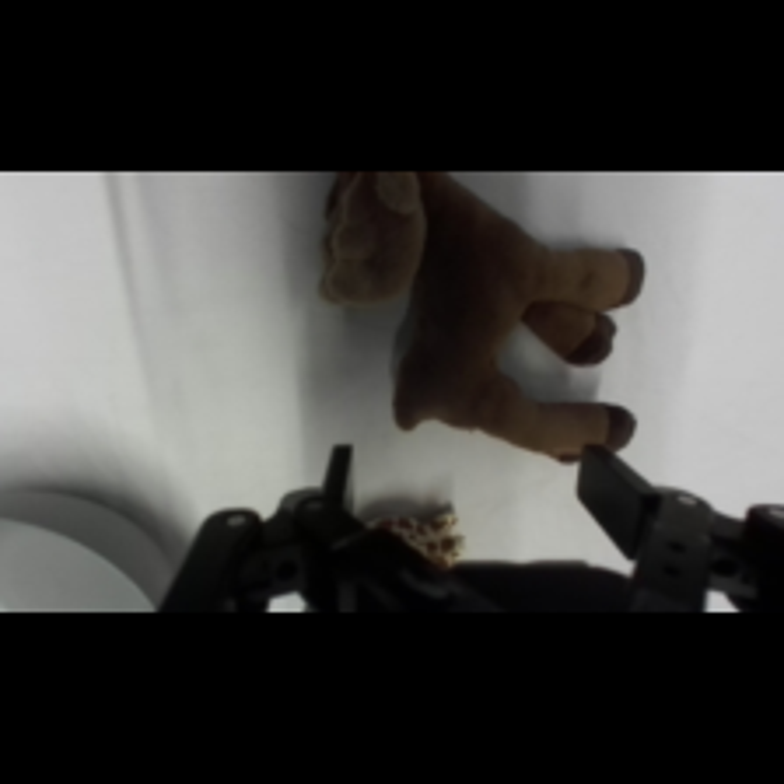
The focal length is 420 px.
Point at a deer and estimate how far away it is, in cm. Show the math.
Position in the image: (481, 323)
Endpoints: (458, 425), (501, 216)
Span in pixels = sqrt((501 - 458)^2 + (425 - 216)^2) = 213 px
True span: about 10.0 cm
Distance = focal length * true span / span in pixels = 420 * 10.0 / 213 = 19.7 cm
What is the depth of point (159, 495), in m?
0.257
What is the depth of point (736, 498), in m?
0.285
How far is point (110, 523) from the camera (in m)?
0.228
